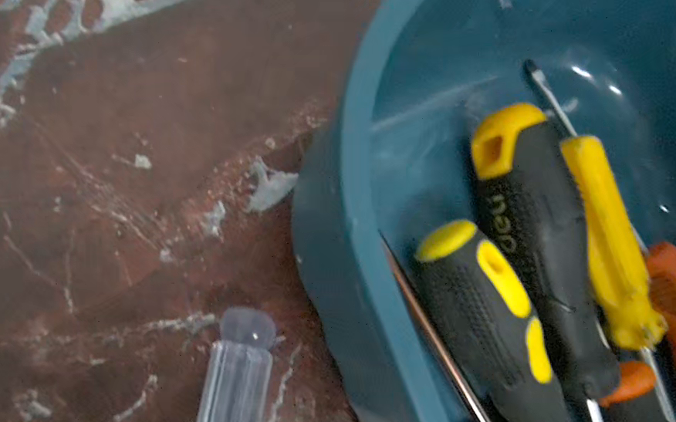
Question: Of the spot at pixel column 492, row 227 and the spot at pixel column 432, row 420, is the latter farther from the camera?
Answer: no

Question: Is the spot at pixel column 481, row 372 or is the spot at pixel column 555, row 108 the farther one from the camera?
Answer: Probably the spot at pixel column 555, row 108.

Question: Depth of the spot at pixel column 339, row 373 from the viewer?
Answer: The spot at pixel column 339, row 373 sits about 6 in away.

